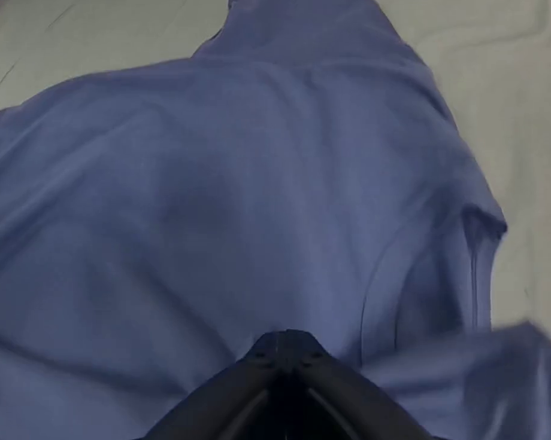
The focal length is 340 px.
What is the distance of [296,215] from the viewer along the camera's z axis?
0.669 ft

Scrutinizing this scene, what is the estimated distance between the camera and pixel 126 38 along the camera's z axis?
13.66 inches

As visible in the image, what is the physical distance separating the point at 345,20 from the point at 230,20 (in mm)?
122

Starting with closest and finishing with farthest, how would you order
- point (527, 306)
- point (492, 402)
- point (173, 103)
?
point (492, 402) → point (527, 306) → point (173, 103)

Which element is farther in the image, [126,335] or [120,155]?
[120,155]

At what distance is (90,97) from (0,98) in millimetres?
223

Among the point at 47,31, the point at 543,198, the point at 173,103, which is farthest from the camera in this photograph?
the point at 47,31

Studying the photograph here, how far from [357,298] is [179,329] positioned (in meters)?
0.10

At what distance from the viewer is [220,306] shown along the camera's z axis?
189 mm

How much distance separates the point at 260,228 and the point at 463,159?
14.4 cm

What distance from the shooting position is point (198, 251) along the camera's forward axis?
20.7 centimetres

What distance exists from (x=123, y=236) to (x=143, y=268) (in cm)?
3.0

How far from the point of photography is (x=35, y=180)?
0.24 m

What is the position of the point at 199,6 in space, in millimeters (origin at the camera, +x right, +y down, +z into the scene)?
(-95, -260, 356)

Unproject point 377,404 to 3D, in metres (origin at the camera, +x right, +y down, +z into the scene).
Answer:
(0.023, 0.042, 0.068)

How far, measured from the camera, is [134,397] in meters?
0.16

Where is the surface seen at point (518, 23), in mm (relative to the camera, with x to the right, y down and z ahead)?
(290, -229, 288)

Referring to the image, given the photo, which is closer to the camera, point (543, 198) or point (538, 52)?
point (543, 198)

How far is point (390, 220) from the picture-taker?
197mm

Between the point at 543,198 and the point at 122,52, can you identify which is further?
the point at 122,52

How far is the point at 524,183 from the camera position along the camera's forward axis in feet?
0.67

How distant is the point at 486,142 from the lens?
0.22m

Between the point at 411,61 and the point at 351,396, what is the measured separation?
270 millimetres
